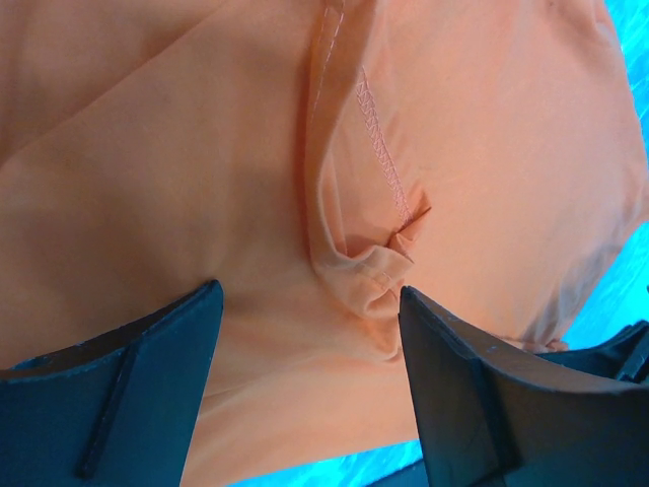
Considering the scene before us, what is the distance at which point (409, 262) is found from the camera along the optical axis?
0.197 metres

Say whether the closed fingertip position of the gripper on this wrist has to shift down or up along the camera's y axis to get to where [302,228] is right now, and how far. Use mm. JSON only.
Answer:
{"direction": "up", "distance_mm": 24}

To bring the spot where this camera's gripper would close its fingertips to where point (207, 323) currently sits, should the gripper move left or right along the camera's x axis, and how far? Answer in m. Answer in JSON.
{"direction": "left", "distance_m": 0.033}

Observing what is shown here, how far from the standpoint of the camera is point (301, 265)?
16.2 centimetres

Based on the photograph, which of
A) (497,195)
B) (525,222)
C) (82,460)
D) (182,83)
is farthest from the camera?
(525,222)

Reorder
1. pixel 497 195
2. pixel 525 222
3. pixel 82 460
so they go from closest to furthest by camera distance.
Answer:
pixel 82 460
pixel 497 195
pixel 525 222

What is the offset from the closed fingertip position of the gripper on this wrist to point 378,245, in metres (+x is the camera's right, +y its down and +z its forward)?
(0.032, -0.018, 0.034)

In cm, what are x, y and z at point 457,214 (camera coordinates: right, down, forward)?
(7.7, -1.8, 22.7)

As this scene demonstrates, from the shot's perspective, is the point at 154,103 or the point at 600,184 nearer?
the point at 154,103

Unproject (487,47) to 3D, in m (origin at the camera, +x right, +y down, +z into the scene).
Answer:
(0.075, -0.091, 0.180)

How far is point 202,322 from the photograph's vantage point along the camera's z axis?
130 mm

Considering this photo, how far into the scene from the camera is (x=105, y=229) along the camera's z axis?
0.115 meters

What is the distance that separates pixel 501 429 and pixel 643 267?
72.9 centimetres

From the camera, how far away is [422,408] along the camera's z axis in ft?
0.378

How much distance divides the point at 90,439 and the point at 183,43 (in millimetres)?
97

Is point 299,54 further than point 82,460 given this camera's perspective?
Yes

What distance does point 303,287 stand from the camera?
0.166 meters

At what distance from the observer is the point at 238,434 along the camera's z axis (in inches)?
7.50

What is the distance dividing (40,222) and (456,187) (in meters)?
0.186

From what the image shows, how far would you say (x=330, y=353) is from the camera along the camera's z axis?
0.647ft

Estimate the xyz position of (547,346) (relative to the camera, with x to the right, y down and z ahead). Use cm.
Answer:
(24.4, 10.9, 42.8)

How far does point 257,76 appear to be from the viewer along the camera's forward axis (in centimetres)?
12.3

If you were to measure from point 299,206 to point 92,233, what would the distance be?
0.229ft

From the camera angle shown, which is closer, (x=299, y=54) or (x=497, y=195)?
(x=299, y=54)

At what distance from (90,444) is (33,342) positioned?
63 mm

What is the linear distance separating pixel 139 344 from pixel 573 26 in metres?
0.261

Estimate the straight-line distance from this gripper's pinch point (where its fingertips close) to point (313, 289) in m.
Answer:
0.020
